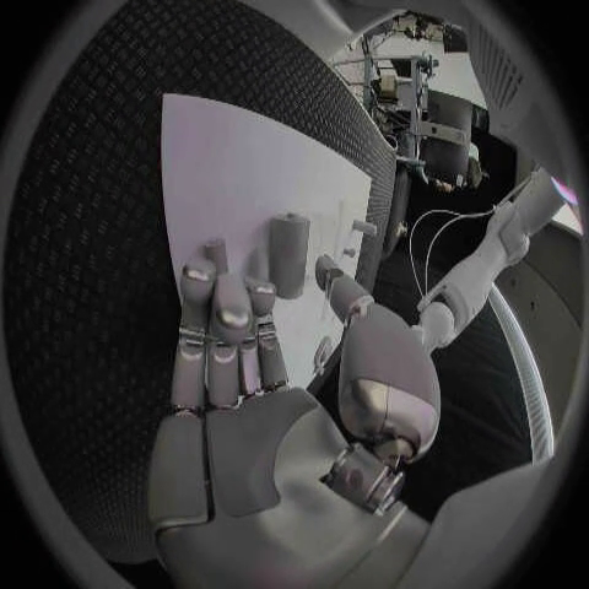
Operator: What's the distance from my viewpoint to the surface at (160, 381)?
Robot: 10.2 cm
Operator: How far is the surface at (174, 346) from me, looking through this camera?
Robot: 10.9 cm
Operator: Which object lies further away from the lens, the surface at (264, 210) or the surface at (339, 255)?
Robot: The surface at (339, 255)
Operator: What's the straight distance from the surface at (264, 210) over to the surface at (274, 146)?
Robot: 4.6 cm
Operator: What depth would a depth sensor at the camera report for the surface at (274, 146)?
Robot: 11.9 cm
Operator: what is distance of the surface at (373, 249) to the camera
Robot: 50.0 cm
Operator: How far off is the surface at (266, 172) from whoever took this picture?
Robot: 12.2 cm
